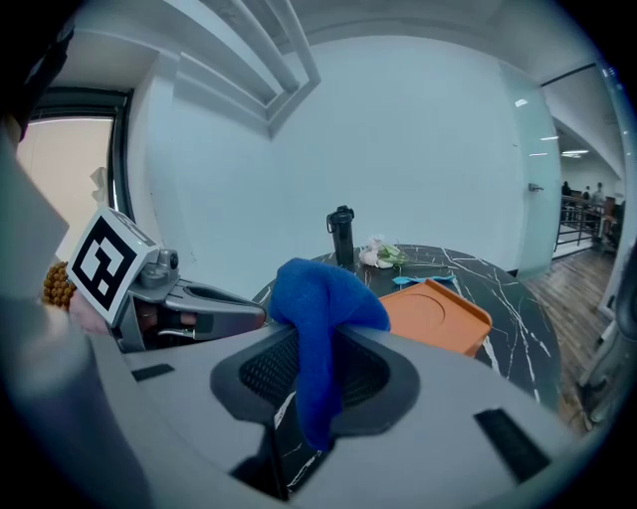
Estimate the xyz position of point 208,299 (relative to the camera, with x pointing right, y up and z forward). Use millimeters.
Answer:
(-104, -45, 120)

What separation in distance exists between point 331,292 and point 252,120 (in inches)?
54.43

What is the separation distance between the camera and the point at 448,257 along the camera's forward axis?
45.2cm

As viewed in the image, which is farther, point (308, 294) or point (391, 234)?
point (391, 234)

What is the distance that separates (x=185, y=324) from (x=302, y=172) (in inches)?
49.49

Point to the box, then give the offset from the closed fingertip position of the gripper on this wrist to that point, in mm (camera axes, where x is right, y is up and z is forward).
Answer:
(438, 312), offset (184, -37, 73)

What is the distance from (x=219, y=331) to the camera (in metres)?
0.108

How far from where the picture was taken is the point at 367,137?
0.910 m

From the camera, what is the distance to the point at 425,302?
205 millimetres

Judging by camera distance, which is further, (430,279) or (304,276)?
(430,279)

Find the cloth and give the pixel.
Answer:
(319,308)

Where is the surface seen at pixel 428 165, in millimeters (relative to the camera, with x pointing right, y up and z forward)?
(788, 624, 851)

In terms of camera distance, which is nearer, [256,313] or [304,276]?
[304,276]

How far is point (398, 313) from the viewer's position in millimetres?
200

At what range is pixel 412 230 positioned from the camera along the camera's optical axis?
1037 millimetres

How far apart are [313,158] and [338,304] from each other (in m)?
1.240

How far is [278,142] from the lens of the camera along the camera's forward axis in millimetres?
1106

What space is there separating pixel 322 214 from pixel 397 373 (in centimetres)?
120.1

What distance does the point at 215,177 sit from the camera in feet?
2.002
